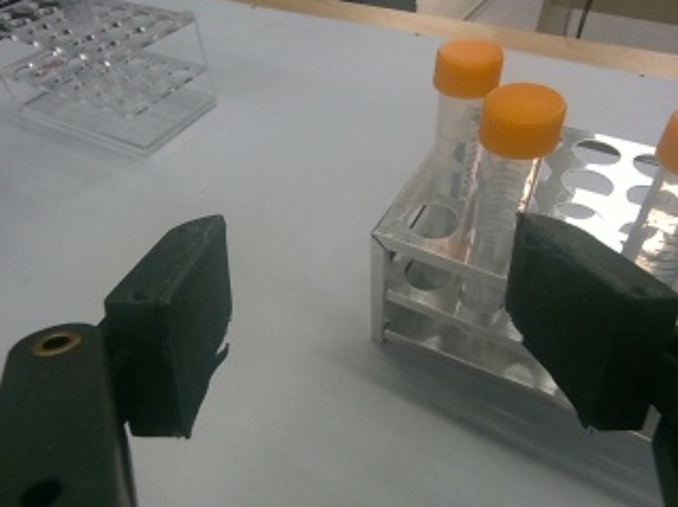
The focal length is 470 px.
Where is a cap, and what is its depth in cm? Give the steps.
Pixel: (470, 56)
Opposite edges: (436, 68), (499, 68)
Size in the image = 499 - 436 = 63 px
Physical size ≈ 1.9 cm
Depth = focal length · physical size / size in the image = 470 · 1.9 / 63 = 14.2 cm
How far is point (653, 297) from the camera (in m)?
0.07
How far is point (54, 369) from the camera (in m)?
0.06
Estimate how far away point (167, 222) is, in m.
0.28
